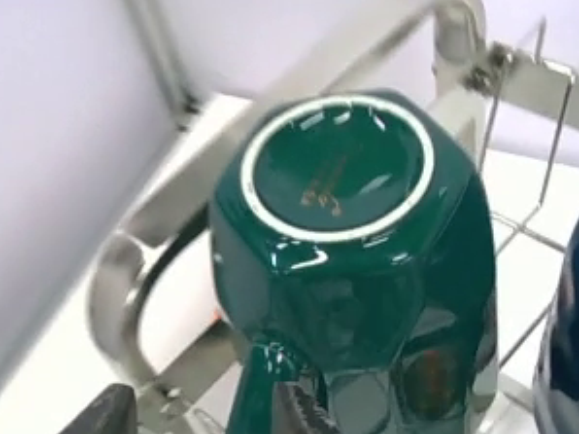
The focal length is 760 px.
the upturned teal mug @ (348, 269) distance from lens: 0.171 m
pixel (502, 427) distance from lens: 0.567 m
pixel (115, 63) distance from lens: 0.832 m
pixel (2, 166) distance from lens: 0.721 m
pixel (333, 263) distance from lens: 0.172 m
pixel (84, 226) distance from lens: 0.845 m
